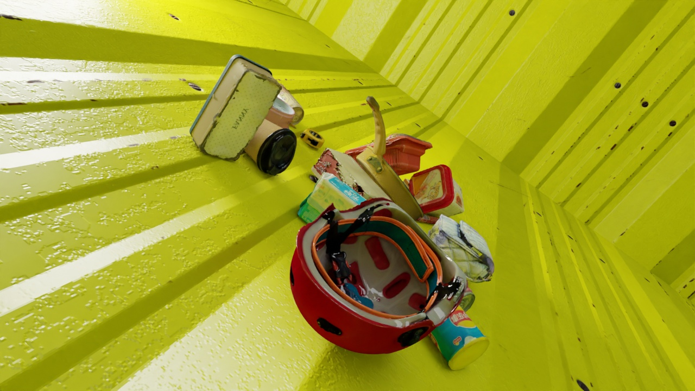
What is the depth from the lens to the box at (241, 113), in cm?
84.8
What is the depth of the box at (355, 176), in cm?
99.6
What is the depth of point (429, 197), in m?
1.348
